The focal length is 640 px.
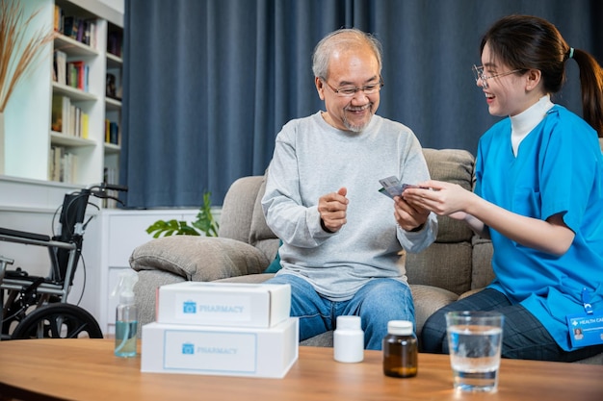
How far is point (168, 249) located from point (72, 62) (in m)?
2.56

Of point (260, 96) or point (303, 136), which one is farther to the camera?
point (260, 96)

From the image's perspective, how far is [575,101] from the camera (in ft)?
10.0

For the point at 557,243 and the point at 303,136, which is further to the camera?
the point at 303,136

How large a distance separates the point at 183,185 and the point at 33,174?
2.94ft

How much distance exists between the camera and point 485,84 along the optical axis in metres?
1.67

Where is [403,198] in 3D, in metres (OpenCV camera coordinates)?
(0.25, 0.00, 1.59)

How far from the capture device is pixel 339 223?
5.22ft

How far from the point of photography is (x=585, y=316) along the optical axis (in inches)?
56.7

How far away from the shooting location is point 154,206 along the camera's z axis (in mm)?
4117

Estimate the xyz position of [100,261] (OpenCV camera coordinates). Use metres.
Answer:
(-1.28, 0.39, 4.07)

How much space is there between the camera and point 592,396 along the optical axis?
0.88 m

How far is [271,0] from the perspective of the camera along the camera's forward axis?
12.7 feet

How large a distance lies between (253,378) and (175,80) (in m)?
3.44

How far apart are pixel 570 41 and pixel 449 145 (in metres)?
0.76

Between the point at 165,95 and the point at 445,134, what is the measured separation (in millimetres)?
1869

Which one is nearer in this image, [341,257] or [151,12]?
[341,257]

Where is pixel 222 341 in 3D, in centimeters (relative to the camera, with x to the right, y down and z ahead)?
(-12, 22, 100)

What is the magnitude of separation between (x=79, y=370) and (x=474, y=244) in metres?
1.58

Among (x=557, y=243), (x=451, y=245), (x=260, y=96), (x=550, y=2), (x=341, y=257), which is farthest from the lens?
(x=260, y=96)

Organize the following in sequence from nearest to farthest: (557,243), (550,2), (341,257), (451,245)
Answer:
(557,243)
(341,257)
(451,245)
(550,2)

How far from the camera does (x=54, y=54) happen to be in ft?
13.0

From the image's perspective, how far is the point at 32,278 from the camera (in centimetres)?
289
